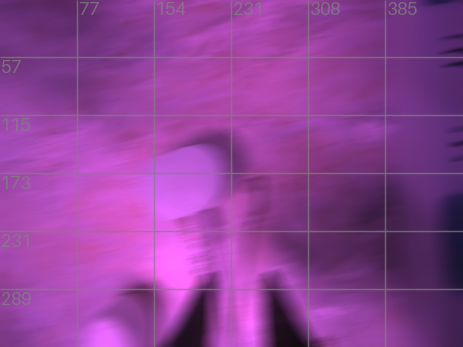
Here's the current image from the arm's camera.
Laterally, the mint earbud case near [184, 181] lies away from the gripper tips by 3.1 centimeters to the left.
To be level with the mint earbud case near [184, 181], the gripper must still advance 4.3 centimeters.
